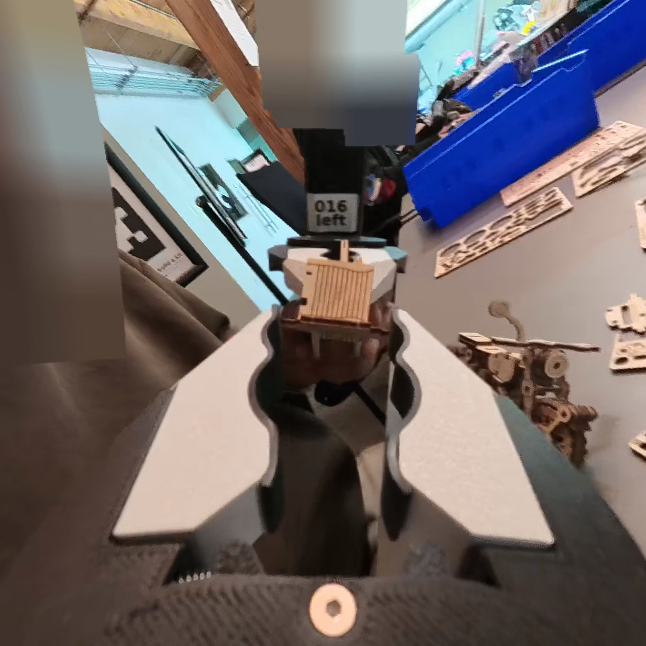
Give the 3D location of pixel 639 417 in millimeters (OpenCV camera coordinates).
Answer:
(161, 49, 187)

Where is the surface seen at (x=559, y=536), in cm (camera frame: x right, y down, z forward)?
(3.8, 3.5, 5.9)

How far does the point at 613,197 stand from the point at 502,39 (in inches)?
111.04

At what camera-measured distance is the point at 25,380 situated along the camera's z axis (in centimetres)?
24.4

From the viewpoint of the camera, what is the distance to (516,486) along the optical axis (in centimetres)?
6.7

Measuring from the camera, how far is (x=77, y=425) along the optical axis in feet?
0.811

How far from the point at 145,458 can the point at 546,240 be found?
1.436 feet

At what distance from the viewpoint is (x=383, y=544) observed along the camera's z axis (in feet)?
0.725

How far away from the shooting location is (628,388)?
0.668ft

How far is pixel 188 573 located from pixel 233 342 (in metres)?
0.061

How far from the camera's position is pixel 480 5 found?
2027mm

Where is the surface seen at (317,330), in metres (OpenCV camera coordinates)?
(-0.002, 0.004, 0.151)

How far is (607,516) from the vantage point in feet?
0.202

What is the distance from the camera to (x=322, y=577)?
241 millimetres

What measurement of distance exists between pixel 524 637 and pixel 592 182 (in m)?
0.511

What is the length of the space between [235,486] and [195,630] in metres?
0.024

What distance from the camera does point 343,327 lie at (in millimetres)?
145

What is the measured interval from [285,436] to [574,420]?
21.3cm
